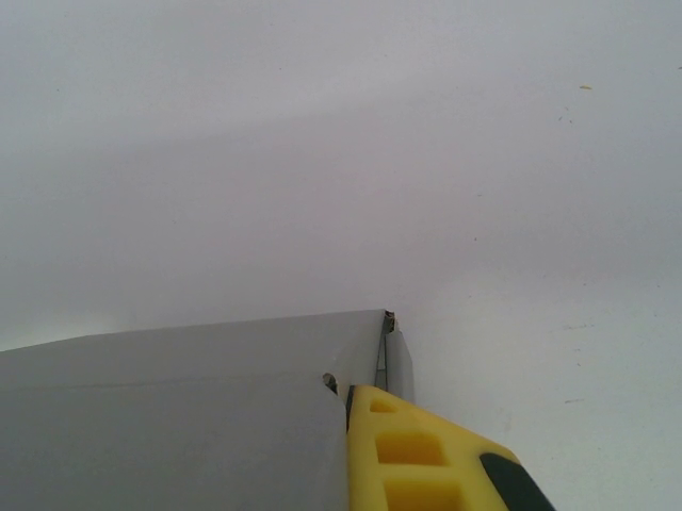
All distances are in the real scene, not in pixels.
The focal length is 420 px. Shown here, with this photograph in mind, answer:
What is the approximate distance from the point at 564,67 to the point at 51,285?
1.033ft

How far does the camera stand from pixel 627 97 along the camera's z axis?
221 mm

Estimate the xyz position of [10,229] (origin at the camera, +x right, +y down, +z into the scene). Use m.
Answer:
(-0.202, -0.016, 0.249)

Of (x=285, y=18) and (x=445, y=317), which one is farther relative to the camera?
(x=285, y=18)

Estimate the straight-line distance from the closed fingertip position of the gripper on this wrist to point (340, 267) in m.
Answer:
0.126

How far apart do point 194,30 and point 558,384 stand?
298 millimetres

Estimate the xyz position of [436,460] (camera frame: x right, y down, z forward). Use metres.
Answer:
(0.015, 0.034, 0.068)

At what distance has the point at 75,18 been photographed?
0.948ft

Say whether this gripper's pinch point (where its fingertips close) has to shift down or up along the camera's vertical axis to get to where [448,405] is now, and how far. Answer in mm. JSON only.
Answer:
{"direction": "down", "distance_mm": 34}

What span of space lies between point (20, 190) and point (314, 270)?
0.642 ft

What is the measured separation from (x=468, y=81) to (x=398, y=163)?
0.211 ft

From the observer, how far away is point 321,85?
248 millimetres

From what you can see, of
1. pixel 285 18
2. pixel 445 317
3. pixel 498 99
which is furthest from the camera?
pixel 285 18

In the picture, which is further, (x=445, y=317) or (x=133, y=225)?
(x=133, y=225)

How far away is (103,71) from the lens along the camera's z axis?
0.894 ft

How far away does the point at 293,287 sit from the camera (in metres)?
0.217

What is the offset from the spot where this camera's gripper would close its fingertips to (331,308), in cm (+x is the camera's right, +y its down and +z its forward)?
(-0.7, -0.9, 11.8)

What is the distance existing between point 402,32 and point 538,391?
0.214 m

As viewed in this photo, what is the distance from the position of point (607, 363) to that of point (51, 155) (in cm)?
33.3

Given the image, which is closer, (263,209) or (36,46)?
(263,209)

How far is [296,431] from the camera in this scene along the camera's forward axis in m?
0.072

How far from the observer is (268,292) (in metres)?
0.218

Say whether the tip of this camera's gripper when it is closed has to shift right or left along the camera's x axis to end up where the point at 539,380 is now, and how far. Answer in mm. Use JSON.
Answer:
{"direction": "right", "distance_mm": 89}

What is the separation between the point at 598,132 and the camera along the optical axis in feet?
0.715

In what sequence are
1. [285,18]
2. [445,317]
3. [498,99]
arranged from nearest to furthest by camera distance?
[445,317] < [498,99] < [285,18]

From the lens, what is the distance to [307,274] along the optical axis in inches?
8.58

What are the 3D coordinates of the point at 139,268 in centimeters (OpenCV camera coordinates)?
(-11.4, 0.8, 23.1)
